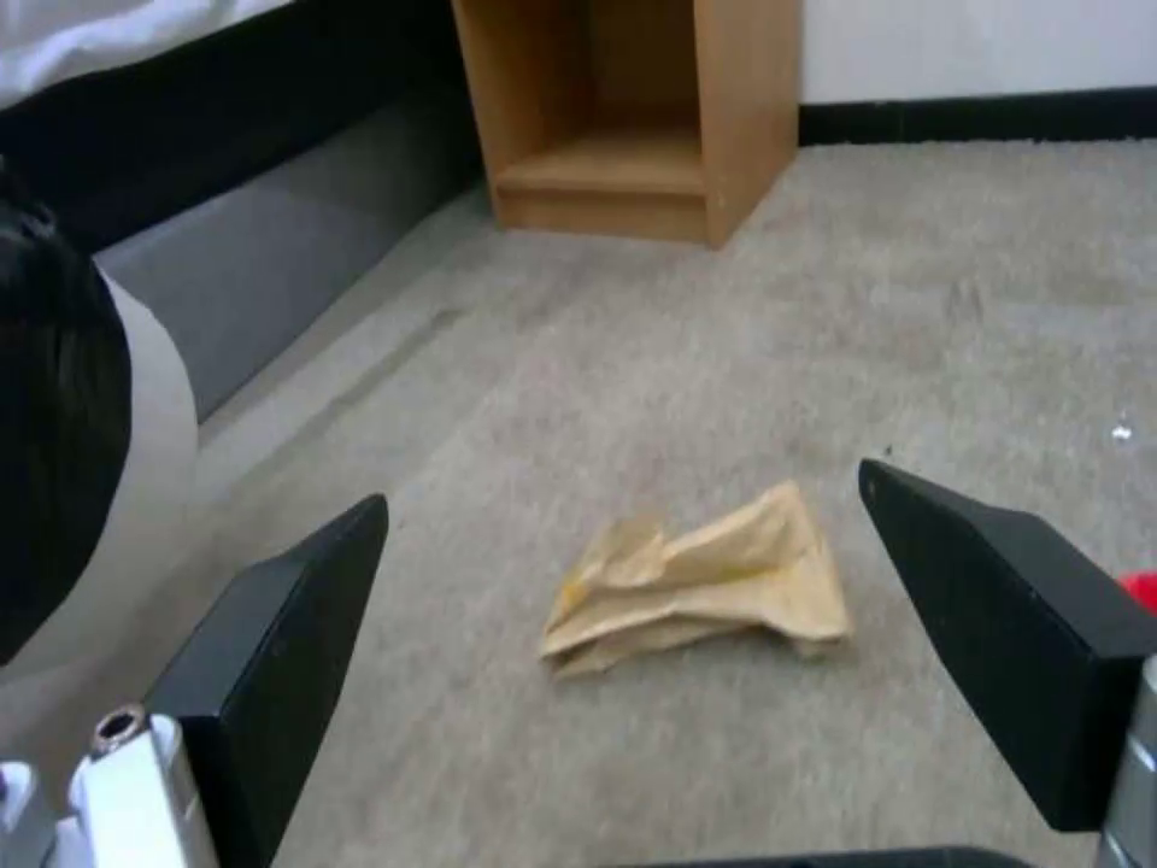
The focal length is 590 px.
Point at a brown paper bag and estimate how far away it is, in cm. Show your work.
Location: (757, 568)
Edge pixels: (546, 627), (831, 560)
Size in the image = sqrt((831 - 546)^2 + (627 - 560)^2) = 293 px
Real size: about 17.9 cm
Distance from the camera = focal length * real size / size in the image = 590 * 17.9 / 293 = 36.0 cm
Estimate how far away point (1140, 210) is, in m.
0.634
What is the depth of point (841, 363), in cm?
56.2
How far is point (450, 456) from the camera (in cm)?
58.9
